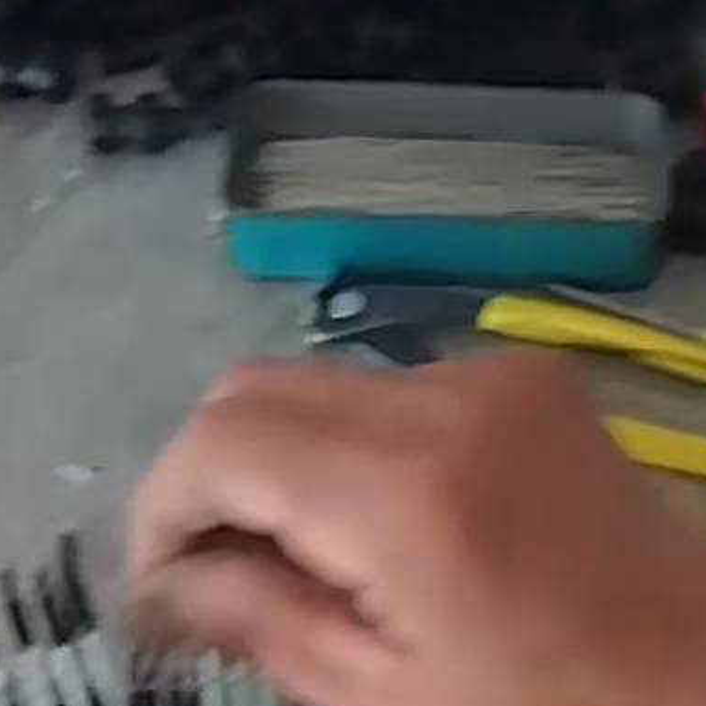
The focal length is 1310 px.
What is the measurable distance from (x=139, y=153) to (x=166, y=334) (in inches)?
3.42

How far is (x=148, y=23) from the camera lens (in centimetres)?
51.5

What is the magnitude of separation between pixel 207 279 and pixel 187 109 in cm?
7.4

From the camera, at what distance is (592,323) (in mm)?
430

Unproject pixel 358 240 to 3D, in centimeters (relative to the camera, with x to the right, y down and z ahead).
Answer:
(0.2, -3.9, 45.2)

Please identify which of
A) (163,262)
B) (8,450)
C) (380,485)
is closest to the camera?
(380,485)

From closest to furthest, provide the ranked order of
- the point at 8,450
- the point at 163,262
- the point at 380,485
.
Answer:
the point at 380,485, the point at 8,450, the point at 163,262

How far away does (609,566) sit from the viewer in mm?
232

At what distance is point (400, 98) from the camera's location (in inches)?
18.10

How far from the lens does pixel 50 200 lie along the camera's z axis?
491 mm

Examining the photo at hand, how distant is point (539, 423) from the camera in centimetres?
24.2

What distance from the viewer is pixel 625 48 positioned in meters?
0.502

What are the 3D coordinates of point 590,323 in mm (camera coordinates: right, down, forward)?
(79, -10, 429)

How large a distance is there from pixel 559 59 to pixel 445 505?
1.061 feet

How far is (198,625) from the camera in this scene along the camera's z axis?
0.243m

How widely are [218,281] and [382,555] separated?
0.248 metres

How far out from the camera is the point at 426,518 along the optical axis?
220mm

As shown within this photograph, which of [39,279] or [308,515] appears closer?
[308,515]

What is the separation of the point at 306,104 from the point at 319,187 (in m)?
0.030

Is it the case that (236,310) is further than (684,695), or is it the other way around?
(236,310)

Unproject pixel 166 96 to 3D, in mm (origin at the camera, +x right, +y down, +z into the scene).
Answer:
(-71, -97, 496)

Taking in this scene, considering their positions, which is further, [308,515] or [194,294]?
[194,294]

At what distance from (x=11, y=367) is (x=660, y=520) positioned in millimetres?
268
